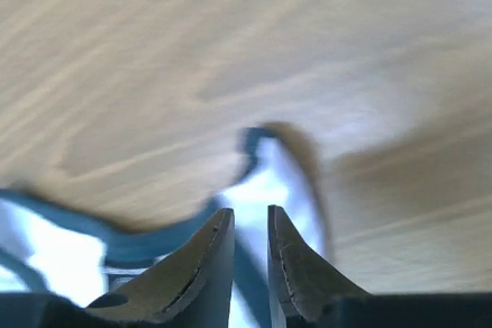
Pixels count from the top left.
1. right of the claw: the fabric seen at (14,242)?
no
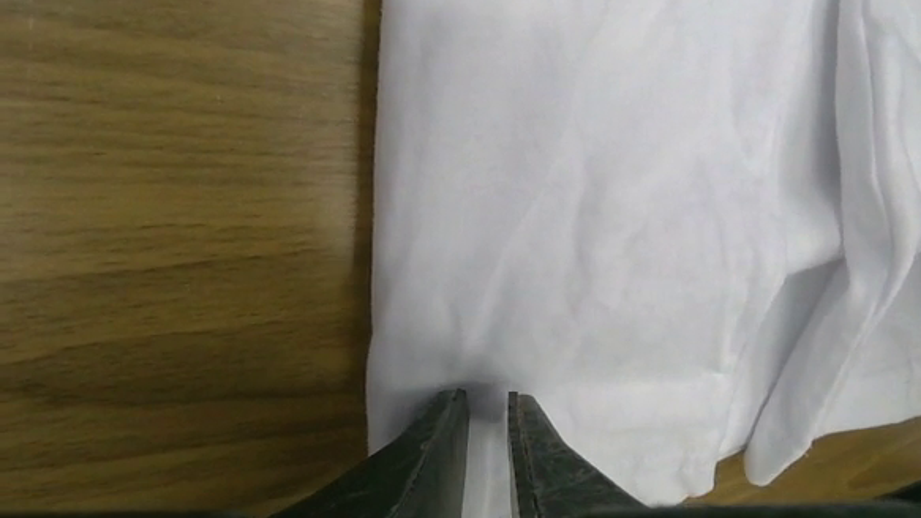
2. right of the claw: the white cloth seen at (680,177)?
yes
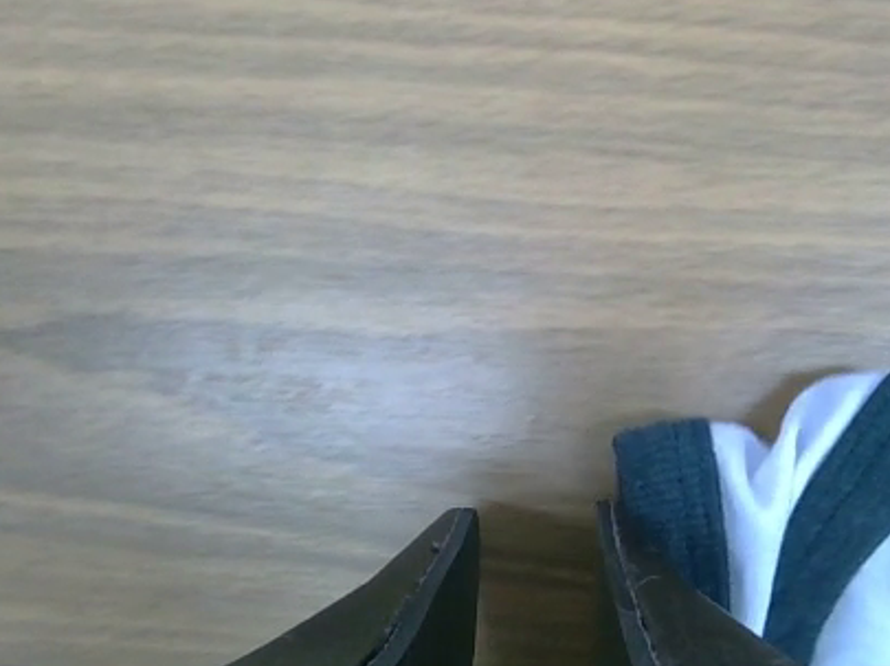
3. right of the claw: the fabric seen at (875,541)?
yes
